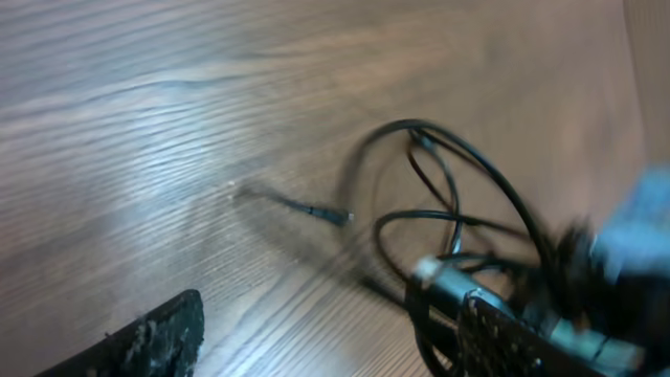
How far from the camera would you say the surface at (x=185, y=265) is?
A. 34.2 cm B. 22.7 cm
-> B
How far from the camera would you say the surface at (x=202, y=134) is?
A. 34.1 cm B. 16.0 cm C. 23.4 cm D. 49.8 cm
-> C
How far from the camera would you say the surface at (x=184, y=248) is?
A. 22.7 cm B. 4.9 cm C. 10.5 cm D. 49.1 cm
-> A
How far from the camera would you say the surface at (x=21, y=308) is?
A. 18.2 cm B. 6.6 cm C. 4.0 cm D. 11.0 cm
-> A
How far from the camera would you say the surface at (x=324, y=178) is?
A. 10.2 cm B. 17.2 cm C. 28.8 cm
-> C
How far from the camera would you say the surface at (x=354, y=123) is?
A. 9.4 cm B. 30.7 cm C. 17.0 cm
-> B
